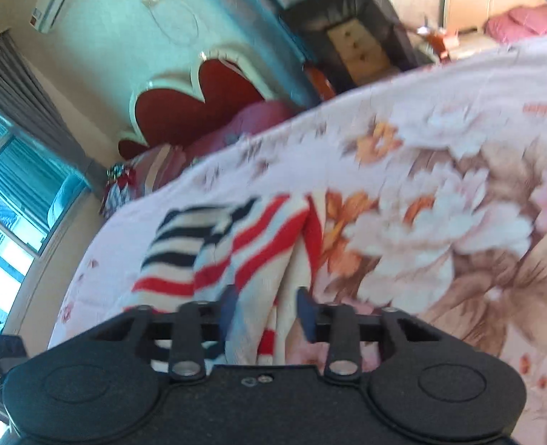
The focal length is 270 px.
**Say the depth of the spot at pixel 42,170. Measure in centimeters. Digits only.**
231.5

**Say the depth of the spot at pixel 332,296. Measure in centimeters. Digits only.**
19.5

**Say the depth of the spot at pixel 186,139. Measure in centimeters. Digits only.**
179.5

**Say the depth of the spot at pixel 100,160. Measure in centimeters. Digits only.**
185.5

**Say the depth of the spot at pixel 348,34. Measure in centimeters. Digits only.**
95.2

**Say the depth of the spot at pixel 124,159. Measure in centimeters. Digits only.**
200.6

